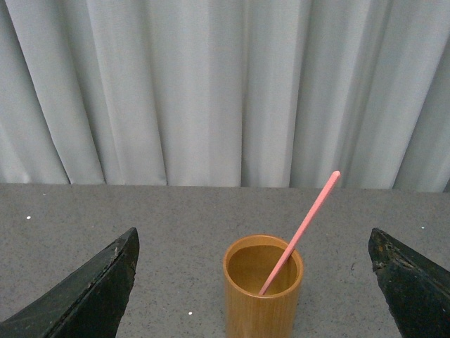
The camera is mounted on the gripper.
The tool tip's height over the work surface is twenty-eight centimetres.
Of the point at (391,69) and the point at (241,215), the point at (391,69) is higher.
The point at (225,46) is twenty-nine centimetres above the work surface.
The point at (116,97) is twenty centimetres above the work surface.
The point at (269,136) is twelve centimetres above the work surface.
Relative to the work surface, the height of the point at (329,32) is thirty-one centimetres.
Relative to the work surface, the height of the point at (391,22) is thirty-three centimetres.
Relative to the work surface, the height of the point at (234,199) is zero centimetres.
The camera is thirty-six centimetres above the work surface.
